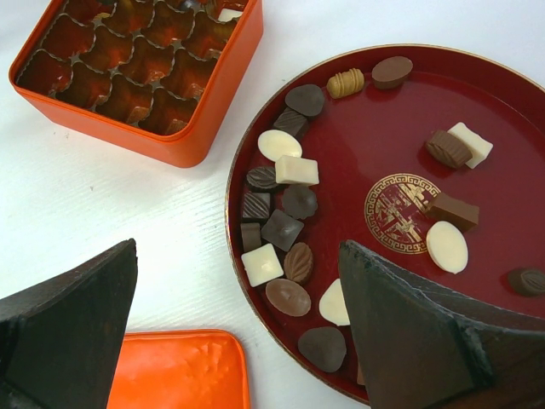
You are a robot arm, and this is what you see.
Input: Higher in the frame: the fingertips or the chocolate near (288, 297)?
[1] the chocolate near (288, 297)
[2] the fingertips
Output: 2
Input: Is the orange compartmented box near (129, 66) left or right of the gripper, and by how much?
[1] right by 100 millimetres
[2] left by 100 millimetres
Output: 2
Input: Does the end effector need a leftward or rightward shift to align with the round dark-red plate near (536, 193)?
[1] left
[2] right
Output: 2
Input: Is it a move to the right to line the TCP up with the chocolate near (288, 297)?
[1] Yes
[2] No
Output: 1
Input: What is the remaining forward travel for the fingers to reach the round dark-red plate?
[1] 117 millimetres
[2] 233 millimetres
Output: 1
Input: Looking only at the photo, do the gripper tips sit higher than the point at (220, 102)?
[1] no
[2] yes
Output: 1
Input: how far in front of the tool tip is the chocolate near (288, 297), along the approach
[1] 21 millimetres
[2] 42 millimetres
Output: 2
